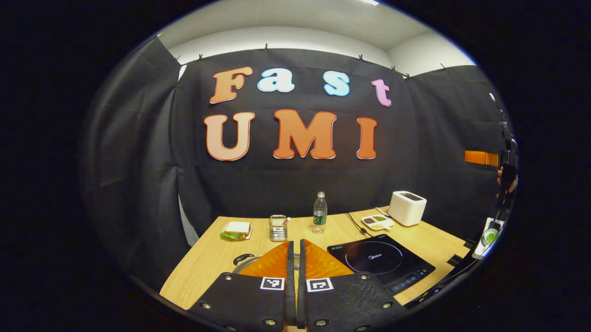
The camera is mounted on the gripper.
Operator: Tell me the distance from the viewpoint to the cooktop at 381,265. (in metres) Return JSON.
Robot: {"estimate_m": 0.305}
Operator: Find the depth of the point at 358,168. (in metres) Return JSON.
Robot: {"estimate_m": 0.885}
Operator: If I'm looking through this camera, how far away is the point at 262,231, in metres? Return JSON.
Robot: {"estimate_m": 0.658}
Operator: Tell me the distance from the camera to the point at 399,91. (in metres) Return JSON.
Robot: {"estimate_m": 0.712}
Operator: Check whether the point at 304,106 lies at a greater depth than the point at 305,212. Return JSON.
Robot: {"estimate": false}
